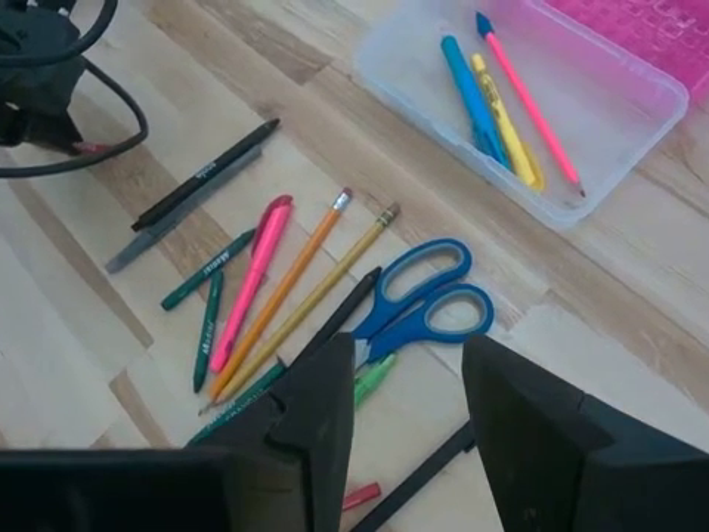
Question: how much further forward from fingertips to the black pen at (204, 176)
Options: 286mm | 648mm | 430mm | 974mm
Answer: 286mm

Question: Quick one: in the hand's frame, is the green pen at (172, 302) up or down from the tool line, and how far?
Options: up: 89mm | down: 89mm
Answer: down: 89mm

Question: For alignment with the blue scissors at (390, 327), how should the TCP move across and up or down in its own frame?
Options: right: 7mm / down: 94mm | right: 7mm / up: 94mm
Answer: right: 7mm / down: 94mm

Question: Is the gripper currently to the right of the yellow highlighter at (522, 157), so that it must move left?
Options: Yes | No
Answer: No

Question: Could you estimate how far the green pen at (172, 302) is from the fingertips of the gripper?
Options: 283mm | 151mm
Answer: 283mm

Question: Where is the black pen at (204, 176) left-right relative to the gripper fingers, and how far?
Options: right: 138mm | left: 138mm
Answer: left: 138mm

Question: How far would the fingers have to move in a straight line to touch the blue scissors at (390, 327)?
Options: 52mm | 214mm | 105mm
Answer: 214mm

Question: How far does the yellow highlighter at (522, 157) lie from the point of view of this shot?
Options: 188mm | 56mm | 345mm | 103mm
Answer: 345mm

